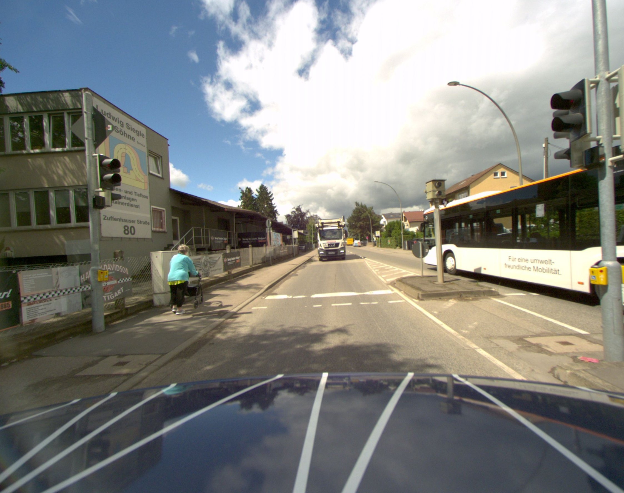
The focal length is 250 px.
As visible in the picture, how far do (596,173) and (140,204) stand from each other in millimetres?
16350

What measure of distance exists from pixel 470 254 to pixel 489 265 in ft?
3.28

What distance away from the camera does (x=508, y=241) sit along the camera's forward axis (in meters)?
8.96

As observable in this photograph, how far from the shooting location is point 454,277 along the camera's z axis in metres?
9.95

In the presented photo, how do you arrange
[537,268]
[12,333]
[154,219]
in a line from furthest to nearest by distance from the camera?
[154,219], [537,268], [12,333]

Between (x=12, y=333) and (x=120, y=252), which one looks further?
(x=120, y=252)

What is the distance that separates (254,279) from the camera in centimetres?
1215

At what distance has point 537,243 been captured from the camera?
585 cm

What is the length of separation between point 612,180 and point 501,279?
216 inches

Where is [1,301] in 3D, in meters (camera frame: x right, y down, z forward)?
(-4.21, 0.74, 3.69)

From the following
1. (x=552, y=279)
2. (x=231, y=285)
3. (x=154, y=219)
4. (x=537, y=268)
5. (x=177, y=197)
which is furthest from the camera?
(x=177, y=197)

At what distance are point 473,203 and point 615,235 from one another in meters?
6.35

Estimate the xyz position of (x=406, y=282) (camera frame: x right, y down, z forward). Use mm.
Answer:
(3232, 1226, 8442)

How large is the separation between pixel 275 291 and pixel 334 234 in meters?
14.5

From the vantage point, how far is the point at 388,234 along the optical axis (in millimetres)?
44953

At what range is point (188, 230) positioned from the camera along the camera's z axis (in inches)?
724

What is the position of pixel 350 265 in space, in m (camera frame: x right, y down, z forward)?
(2.73, 1.32, 17.25)

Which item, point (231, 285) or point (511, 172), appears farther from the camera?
point (511, 172)

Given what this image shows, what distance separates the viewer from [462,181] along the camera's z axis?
4685 cm

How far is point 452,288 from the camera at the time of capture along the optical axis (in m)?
7.02

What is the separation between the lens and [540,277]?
18.9 feet

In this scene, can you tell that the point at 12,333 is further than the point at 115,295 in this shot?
No

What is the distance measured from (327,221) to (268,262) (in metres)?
6.42
